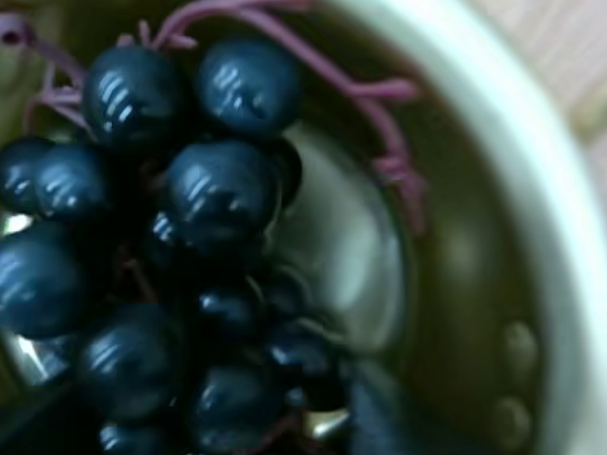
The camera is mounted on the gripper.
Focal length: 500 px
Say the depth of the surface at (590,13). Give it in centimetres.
14.0 centimetres.
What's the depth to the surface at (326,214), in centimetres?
Looks like 14.5 centimetres.
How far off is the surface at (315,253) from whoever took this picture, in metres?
Roughly 0.147 metres.
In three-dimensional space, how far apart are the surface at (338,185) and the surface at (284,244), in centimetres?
Around 2.3 centimetres.
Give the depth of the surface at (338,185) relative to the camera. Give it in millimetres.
Around 143 millimetres.
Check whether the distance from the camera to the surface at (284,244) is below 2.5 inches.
no
